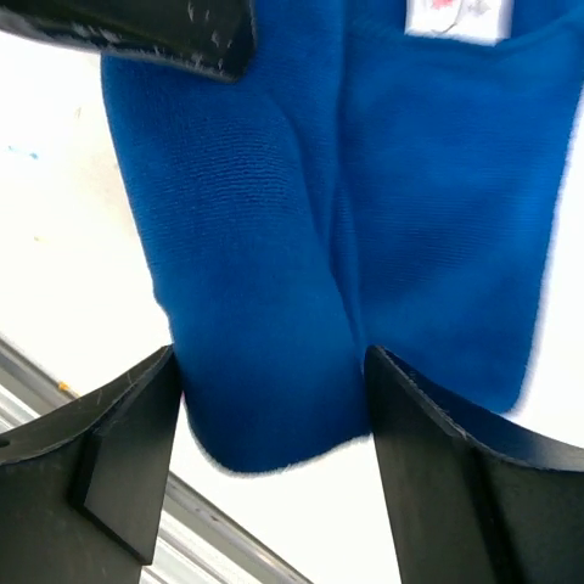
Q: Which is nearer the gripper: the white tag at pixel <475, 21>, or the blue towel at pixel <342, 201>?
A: Looks like the blue towel.
